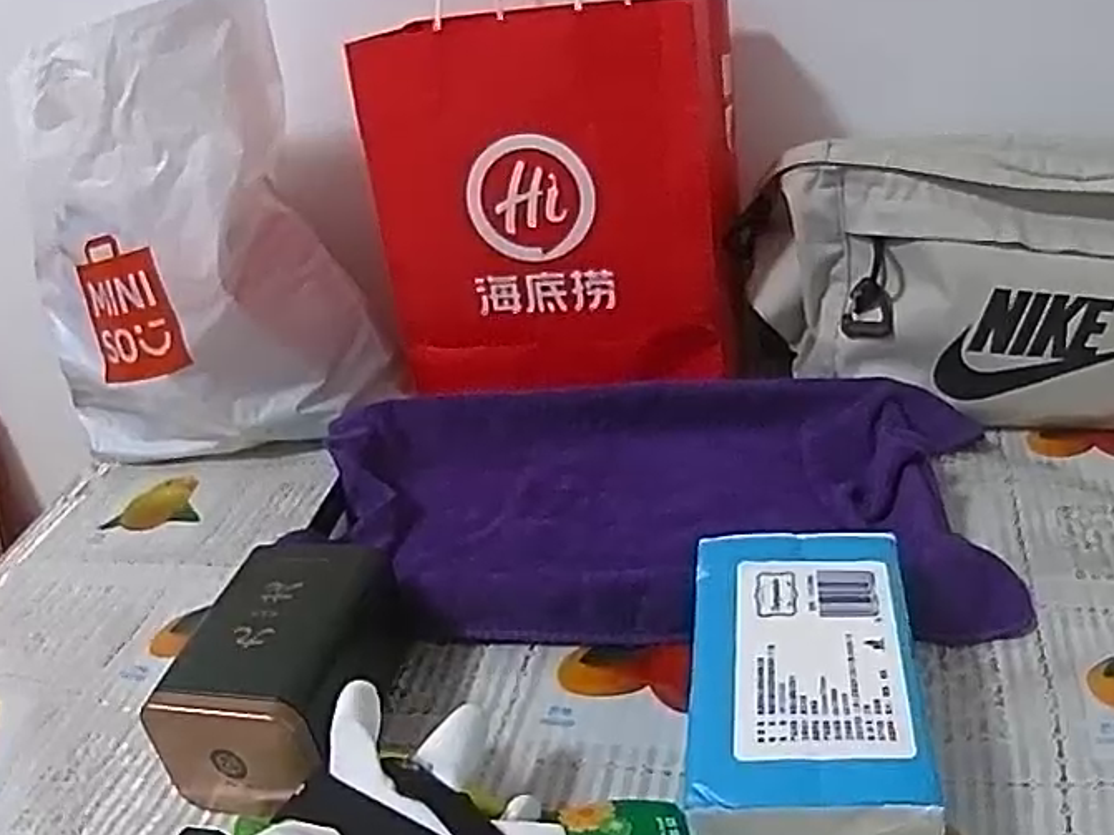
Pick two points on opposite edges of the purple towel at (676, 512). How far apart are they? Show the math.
Actual size ~ 33.7 cm
Edges: (346, 514), (944, 511)
Size in pixels = sqrt((944 - 346)**2 + (514 - 511)**2) = 598 px
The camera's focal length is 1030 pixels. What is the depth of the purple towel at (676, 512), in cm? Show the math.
Depth = focal length * actual size / size in pixels = 1030 * 33.7 / 598 = 58.0 cm
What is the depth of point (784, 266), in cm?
65.8
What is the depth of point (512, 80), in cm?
57.7
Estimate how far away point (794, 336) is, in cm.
68.1
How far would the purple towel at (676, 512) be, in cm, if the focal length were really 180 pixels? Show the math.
Depth = focal length * actual size / size in pixels = 180 * 33.7 / 598 = 10.1 cm
